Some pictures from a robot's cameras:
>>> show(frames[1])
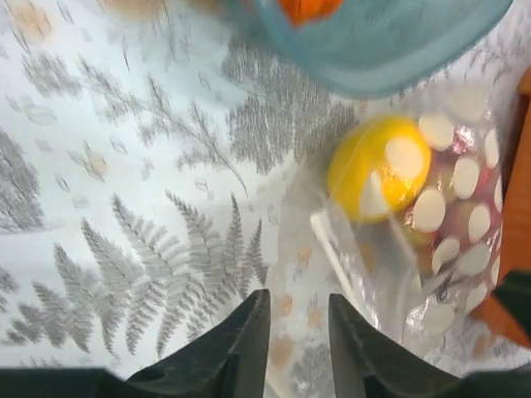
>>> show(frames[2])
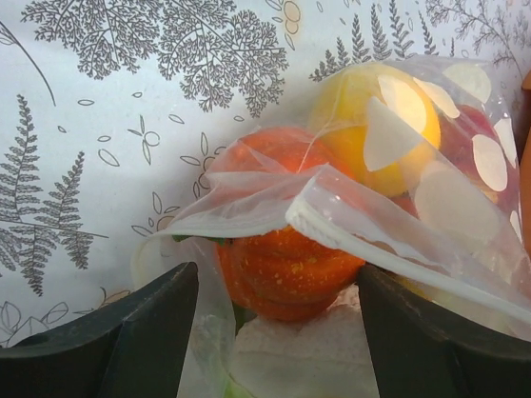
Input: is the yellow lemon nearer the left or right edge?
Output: right
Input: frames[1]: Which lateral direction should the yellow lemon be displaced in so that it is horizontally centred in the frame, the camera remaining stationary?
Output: left
